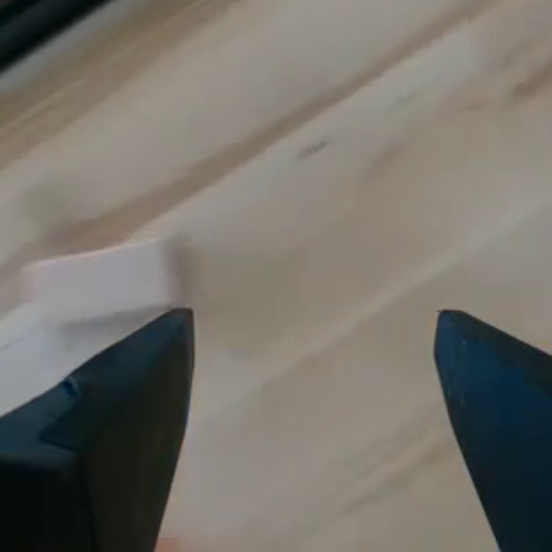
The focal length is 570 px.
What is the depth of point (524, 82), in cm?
25.5
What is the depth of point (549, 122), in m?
0.254
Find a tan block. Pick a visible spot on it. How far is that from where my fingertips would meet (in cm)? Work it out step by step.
Where the fingertips would meet: pixel (326, 339), depth ≈ 11.0 cm
Tan block: pixel (103, 281), depth ≈ 24.5 cm
Ahead = object depth - fingertip depth = 24.5 - 11.0 = 13.5 cm
Right of the fingertips ≈ -8.3 cm
Down from the fingertips ≈ -0.1 cm
Straight-line distance = sqrt(ahead^2 + right^2 + down^2) = sqrt(13.5^2 + (-8.3)^2 + (-0.1)^2) = 15.8 cm
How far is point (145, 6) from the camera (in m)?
0.261
